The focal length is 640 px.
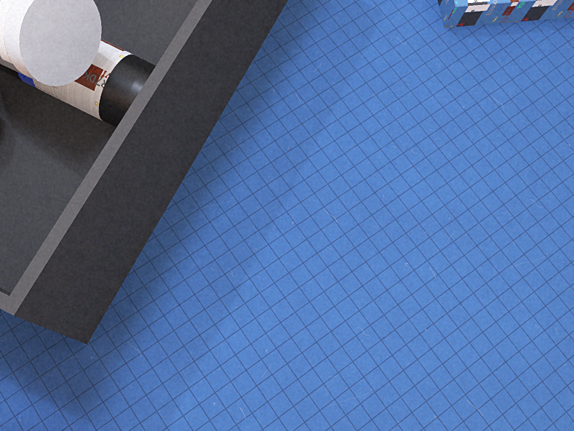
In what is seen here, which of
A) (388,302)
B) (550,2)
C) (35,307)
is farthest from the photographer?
(550,2)

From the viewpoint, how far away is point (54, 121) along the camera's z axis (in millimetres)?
546

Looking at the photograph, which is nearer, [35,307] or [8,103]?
[35,307]

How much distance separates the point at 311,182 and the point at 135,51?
197 mm

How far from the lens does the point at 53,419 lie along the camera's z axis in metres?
0.481

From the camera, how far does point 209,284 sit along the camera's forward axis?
51.9 cm

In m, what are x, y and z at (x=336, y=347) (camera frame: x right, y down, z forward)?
(0.040, 0.106, 0.512)

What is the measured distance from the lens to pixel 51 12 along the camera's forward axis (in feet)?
1.364

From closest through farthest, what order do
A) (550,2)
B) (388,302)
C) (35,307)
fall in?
(35,307), (388,302), (550,2)

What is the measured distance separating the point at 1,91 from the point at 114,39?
10.7 cm

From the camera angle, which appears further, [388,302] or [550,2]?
[550,2]

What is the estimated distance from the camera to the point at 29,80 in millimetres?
517

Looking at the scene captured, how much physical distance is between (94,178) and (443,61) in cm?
36.7

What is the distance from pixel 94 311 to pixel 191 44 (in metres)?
0.211

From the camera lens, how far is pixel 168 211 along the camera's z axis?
53.4 cm

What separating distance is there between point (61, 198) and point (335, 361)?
261 mm

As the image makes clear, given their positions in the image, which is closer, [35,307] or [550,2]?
[35,307]

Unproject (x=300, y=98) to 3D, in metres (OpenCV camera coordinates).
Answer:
(0.013, -0.105, 0.572)

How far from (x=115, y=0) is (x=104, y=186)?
0.281 metres

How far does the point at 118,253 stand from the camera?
465mm

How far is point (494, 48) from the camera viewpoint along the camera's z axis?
60.2cm

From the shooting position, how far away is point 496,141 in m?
0.574

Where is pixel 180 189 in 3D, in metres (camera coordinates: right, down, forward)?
(-0.090, -0.022, 0.540)
